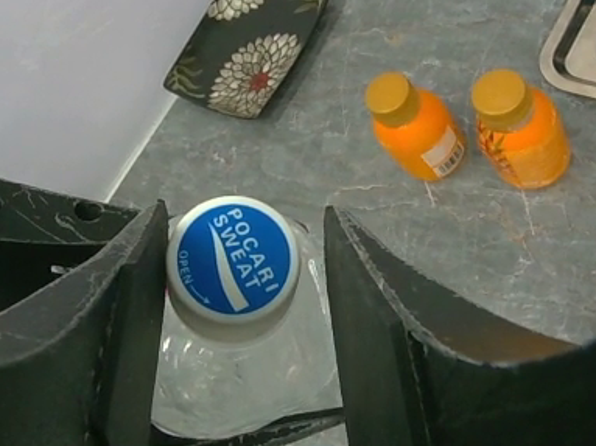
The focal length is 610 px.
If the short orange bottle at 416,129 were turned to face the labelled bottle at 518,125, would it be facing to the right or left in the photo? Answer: right
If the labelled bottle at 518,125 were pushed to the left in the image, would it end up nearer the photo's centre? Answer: yes
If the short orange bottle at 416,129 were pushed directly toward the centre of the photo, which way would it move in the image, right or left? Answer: left
